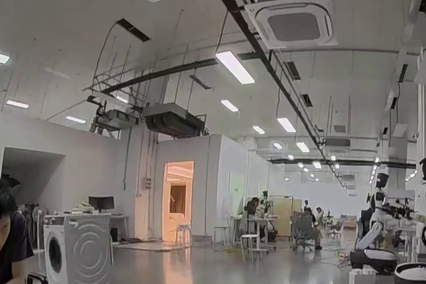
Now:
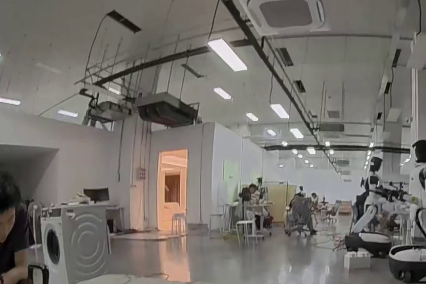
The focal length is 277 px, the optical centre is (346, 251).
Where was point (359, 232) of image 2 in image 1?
[365, 249]
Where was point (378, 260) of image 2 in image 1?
[383, 277]
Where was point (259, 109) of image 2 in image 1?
[266, 122]
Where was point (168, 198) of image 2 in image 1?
[173, 209]
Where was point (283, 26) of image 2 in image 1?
[290, 40]
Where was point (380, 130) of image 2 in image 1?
[386, 145]
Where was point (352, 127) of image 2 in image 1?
[358, 142]
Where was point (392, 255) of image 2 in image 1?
[398, 274]
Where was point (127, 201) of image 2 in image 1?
[132, 210]
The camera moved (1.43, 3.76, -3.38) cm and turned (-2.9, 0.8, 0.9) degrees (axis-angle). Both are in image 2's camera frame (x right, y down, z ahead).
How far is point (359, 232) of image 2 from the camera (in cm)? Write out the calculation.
Match in image 1: (365, 249)
Lens distortion: small
Without the rotation = (365, 249) rotated by (2.9, -0.8, -0.9) degrees = (361, 235)
Parallax in y = 235 − 232 = 3 px, too small to triangulate
Estimated depth ≈ 424.2 cm
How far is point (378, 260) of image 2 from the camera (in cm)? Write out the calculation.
Match in image 1: (383, 277)
Lens distortion: small
Without the rotation = (383, 277) rotated by (2.9, -0.8, -0.9) degrees = (379, 262)
Parallax in y = 262 − 260 = 2 px, too small to triangulate
Estimated depth ≈ 401.8 cm
